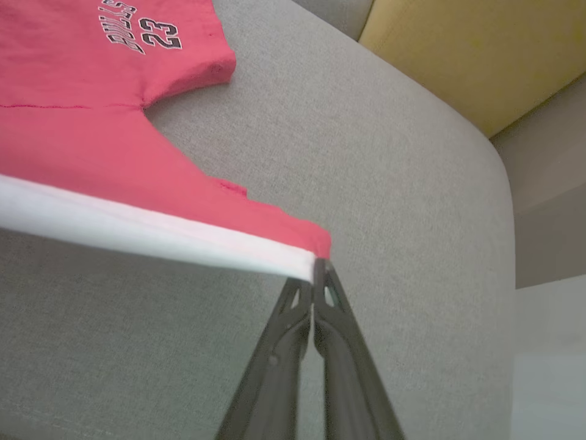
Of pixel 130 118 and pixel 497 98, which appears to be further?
pixel 497 98

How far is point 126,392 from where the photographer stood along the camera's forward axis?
19.6cm

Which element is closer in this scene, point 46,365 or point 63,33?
point 46,365

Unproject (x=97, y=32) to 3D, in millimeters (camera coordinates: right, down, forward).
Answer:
(-156, -149, 253)

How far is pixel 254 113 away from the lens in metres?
0.289

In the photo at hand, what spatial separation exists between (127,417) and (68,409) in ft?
0.121

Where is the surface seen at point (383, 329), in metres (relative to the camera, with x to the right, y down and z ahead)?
(0.079, 0.095, 0.251)

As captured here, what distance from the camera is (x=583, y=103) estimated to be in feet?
1.404

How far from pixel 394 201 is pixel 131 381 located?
10.79 inches

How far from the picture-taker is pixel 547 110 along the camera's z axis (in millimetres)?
484

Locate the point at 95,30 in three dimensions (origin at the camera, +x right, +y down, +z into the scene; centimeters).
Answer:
(-15.8, -15.2, 25.4)

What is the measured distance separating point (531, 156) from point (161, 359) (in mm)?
596

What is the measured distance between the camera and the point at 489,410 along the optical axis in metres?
0.269

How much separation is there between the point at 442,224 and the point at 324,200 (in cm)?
14.5

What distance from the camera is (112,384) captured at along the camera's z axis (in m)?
0.196

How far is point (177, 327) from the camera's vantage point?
21.5 centimetres

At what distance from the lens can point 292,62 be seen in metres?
0.339

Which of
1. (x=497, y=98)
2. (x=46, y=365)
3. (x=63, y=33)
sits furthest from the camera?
(x=497, y=98)

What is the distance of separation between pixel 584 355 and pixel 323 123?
614 mm

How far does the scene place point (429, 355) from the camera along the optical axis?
25.8 cm

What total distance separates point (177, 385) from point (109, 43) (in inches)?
10.57

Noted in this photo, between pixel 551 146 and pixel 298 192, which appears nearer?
pixel 298 192

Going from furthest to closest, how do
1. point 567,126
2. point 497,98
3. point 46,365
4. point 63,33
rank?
point 497,98, point 567,126, point 63,33, point 46,365
